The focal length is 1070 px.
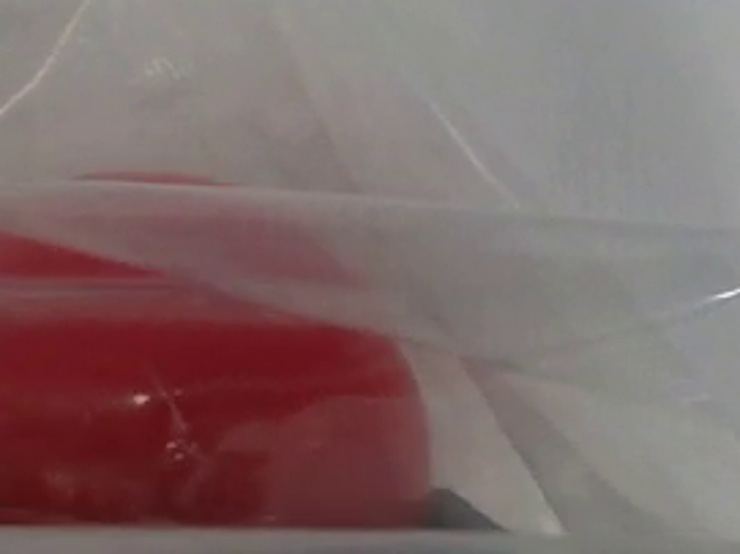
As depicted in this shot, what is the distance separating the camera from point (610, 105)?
7.76 inches

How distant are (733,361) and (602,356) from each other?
2.2cm

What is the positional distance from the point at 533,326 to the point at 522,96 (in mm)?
40

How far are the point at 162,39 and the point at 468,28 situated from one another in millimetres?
53

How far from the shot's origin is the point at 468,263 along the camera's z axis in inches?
7.40

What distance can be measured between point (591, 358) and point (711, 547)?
0.037 metres

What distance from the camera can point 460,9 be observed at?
19.6 cm

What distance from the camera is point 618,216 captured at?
0.195m

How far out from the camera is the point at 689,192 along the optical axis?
0.197 meters

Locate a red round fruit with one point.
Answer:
[137, 388]

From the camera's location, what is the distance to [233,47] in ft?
0.621

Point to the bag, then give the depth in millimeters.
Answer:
(137, 85), 187 millimeters

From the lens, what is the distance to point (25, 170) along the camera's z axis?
0.601ft

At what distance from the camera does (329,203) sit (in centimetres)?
18.5

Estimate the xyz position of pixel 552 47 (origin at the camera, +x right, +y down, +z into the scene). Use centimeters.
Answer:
(3.1, -3.9, 19.7)

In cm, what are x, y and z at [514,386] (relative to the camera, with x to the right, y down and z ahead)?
(2.4, 1.9, 18.9)
